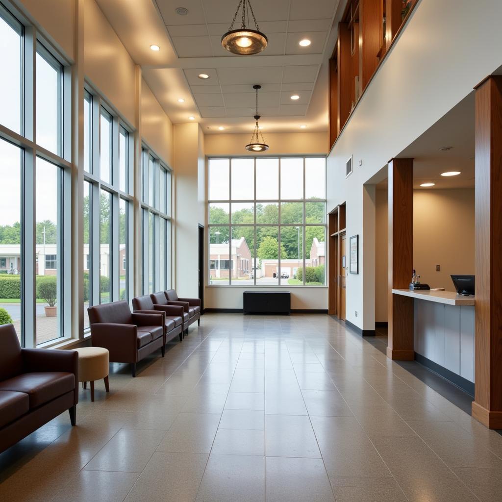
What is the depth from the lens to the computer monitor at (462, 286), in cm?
435.5
